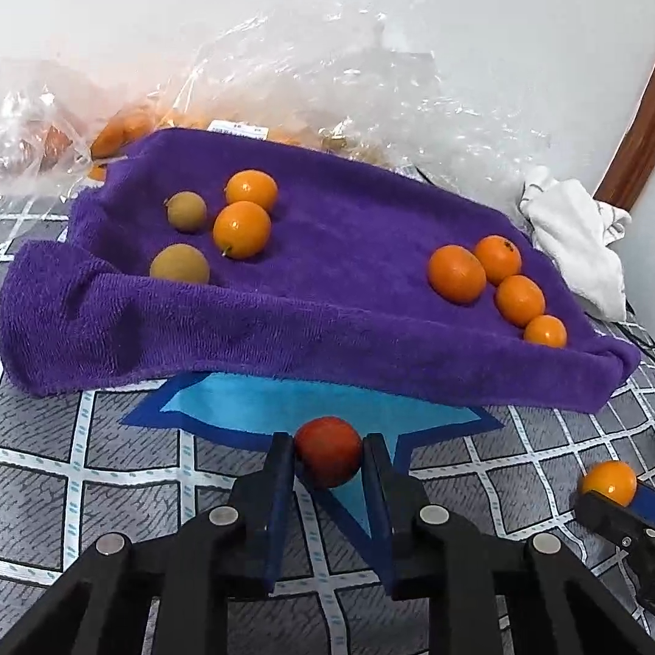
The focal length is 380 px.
The small red fruit located at (329, 448) is roughly 0.020 m across.
Going straight from the purple towel located at (332, 316) to the small red fruit located at (329, 448) covers 0.054 m.
